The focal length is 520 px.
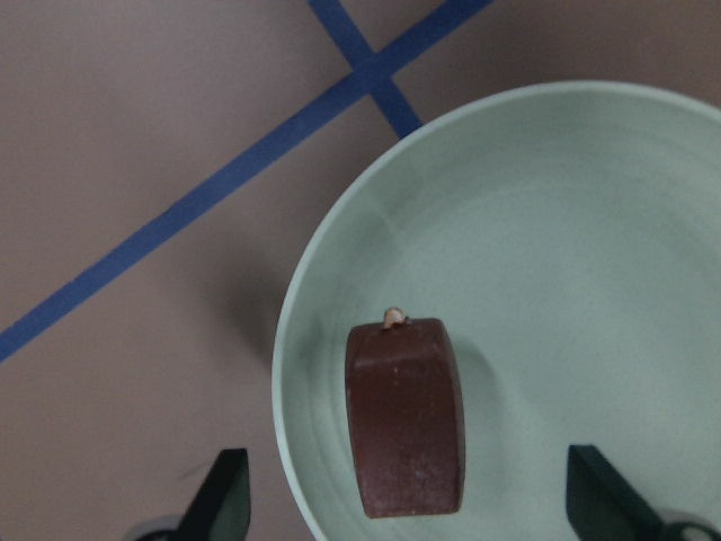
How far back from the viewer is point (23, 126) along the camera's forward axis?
0.669 feet

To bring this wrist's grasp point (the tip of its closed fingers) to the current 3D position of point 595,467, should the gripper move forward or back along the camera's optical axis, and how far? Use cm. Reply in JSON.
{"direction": "back", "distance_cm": 3.0}

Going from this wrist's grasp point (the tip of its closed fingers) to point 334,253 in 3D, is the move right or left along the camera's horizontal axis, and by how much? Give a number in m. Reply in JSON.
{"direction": "left", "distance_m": 0.023}

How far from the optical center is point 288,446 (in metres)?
0.177

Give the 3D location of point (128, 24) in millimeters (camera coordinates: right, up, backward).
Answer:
(-90, 94, -198)

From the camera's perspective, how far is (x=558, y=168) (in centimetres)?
18.4

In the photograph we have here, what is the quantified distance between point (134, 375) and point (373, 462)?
10.9 cm

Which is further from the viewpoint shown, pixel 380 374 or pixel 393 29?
pixel 393 29

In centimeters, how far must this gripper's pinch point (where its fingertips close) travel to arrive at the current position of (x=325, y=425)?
4.1

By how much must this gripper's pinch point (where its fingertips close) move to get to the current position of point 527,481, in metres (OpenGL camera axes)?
(0.049, -0.021, -0.034)

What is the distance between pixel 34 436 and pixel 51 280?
0.214 feet

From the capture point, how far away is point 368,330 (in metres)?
0.161

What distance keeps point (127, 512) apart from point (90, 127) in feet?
0.507

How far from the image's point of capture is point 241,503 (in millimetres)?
138

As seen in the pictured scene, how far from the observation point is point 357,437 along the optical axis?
0.155 metres

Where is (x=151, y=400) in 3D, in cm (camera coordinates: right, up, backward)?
(-8.5, -5.2, -20.8)

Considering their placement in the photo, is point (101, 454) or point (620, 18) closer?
point (620, 18)

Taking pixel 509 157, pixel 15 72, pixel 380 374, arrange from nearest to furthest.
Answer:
pixel 380 374
pixel 509 157
pixel 15 72

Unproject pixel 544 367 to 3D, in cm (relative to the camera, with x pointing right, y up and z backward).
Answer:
(6.6, -3.6, -19.2)

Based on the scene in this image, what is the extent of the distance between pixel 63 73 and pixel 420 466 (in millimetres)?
195

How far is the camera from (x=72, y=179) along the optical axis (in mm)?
204

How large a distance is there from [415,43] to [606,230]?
0.097m

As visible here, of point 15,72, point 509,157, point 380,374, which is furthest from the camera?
point 15,72

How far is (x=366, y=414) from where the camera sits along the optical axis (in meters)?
0.155

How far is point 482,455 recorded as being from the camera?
195mm
